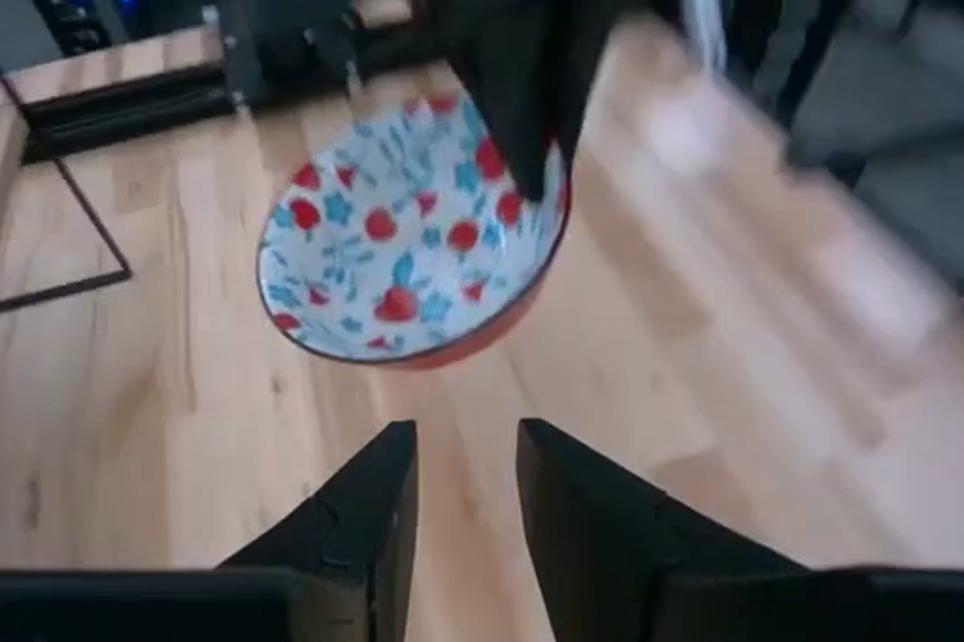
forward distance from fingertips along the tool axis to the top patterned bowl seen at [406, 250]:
17 centimeters
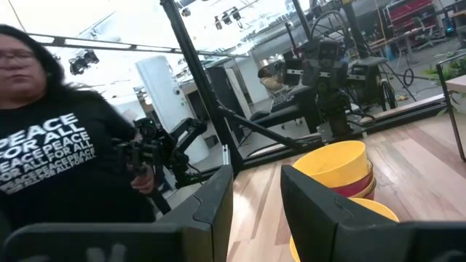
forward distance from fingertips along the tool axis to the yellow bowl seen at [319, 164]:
29 centimeters
